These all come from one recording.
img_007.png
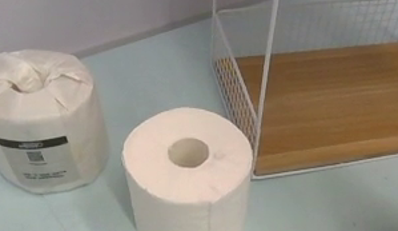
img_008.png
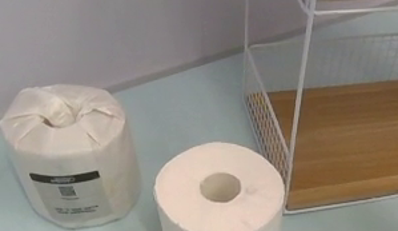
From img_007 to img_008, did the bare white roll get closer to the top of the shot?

no

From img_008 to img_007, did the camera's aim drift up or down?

down

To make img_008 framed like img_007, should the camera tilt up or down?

down

